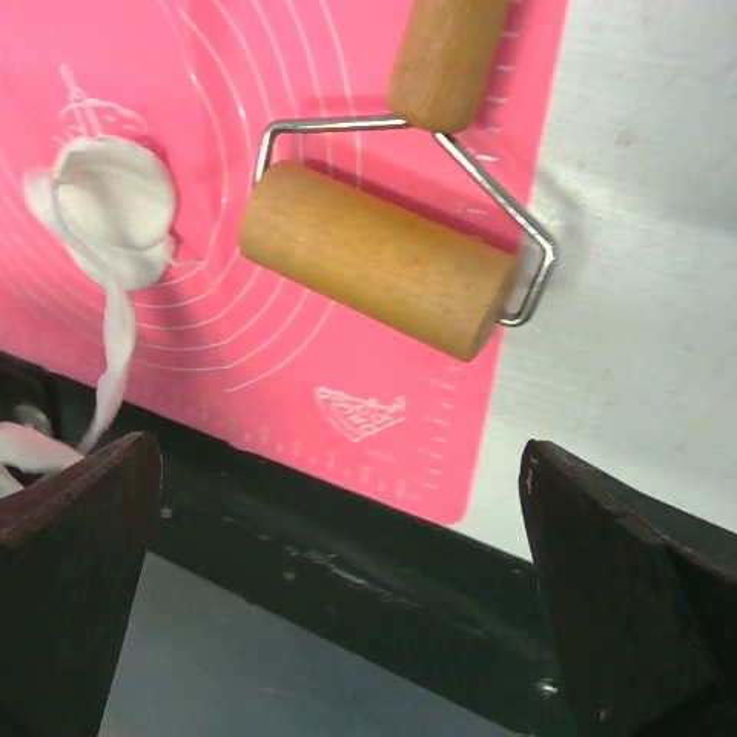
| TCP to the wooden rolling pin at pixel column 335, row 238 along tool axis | 97 millimeters |
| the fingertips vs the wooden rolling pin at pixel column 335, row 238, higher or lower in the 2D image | lower |
